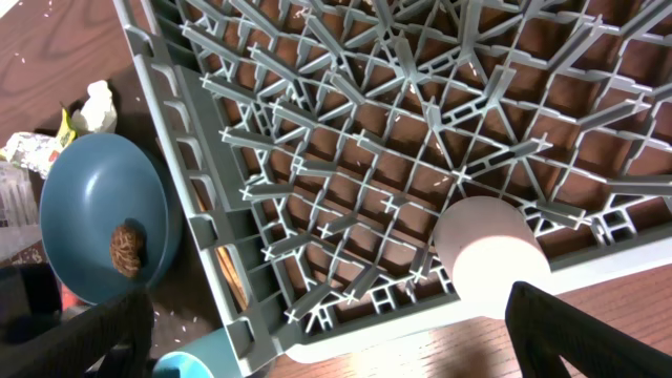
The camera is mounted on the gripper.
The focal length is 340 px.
Input: From the camera, how far is the pink cup near <488, 252>, in inches? Just the number.
Output: 8.3
Input: Depth check: which is nearer the camera, the dark blue dish near <100, 210> or the point at <422, 174>?
Output: point at <422, 174>
Input: closest to cam between the point at <566, 146> and the grey rack near <347, 158>?
Output: point at <566, 146>
Input: What's the depth to the point at <476, 74>, in inches? Just the number.
Output: 11.6
Input: The dark blue dish near <100, 210> is how far from the pink cup near <488, 252>, in inches? Just the number.
Output: 18.5
